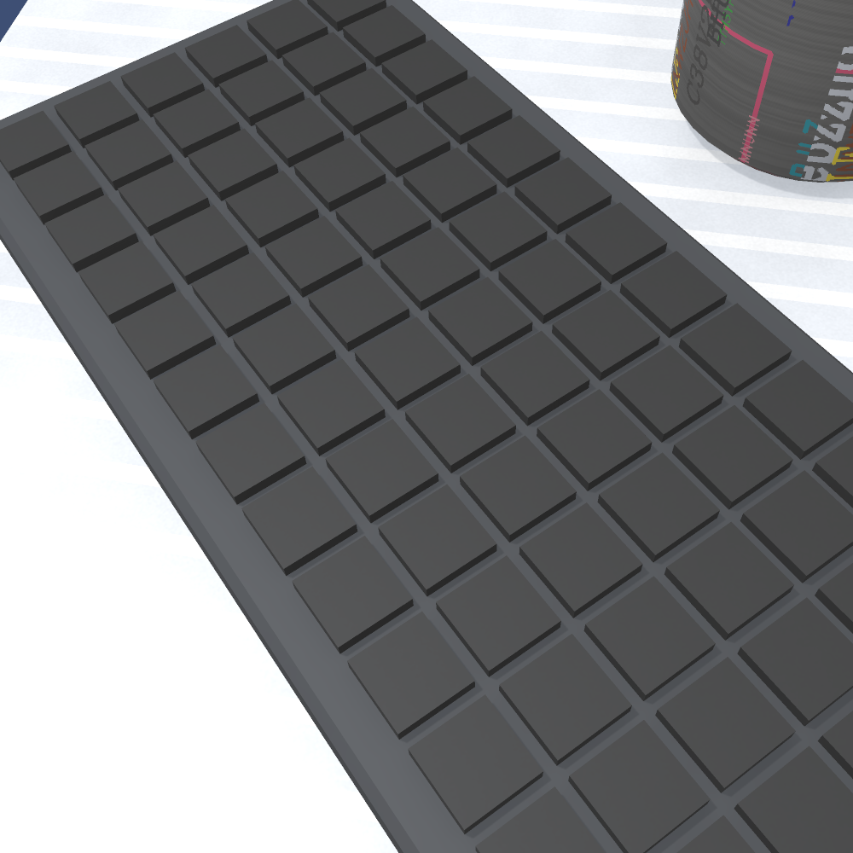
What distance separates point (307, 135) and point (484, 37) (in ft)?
0.250

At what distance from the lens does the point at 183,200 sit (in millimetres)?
254

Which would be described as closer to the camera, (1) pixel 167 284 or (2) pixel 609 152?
(1) pixel 167 284

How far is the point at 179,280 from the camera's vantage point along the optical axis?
0.800ft

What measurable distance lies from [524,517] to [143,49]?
0.197 m

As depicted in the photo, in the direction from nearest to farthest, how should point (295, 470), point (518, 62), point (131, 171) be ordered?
point (295, 470) → point (131, 171) → point (518, 62)

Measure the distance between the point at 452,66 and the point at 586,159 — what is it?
0.152 ft

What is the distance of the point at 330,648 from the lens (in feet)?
0.632

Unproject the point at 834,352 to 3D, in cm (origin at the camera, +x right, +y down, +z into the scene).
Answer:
(9.2, -1.7, 24.2)

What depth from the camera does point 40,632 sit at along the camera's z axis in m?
0.212

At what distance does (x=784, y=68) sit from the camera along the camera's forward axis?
0.796 ft

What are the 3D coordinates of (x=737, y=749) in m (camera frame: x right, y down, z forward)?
(0.051, 0.053, 0.176)

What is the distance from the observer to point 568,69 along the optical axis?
0.986 feet

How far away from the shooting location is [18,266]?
26.3cm

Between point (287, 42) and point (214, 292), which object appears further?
point (287, 42)

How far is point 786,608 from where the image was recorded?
0.193 metres

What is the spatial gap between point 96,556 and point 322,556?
52 millimetres

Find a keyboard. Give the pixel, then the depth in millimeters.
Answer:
(462,434), 213 millimeters
